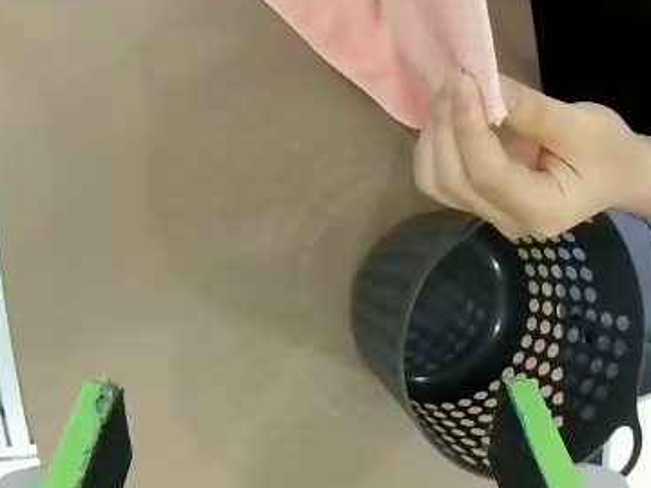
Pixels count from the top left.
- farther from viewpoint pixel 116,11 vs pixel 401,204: pixel 401,204
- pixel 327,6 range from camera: 65cm
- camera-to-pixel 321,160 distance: 66cm
